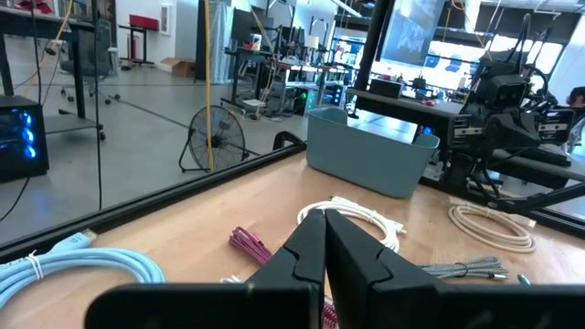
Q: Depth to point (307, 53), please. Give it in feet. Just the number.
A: 16
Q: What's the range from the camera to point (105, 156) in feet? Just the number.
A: 8
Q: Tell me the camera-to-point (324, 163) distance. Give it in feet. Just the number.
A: 2
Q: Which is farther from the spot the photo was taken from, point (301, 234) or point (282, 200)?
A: point (282, 200)
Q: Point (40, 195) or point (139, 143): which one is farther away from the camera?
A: point (139, 143)
